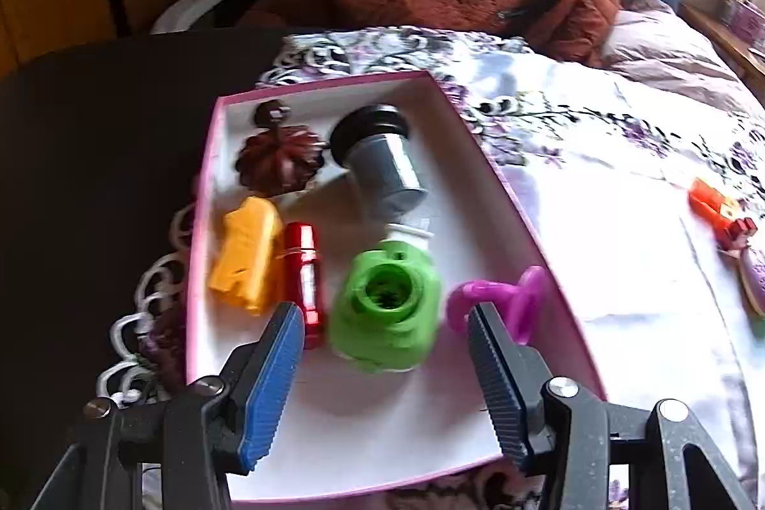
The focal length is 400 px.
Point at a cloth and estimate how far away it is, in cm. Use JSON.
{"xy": [562, 4], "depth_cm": 59.7}
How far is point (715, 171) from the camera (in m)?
0.340
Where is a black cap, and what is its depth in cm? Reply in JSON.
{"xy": [370, 120], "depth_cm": 24.7}
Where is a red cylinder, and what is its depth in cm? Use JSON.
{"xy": [302, 271], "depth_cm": 20.6}
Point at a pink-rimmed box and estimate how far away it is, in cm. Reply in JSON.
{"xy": [352, 432], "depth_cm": 16.8}
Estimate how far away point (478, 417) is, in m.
0.174
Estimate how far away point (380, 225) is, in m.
0.254
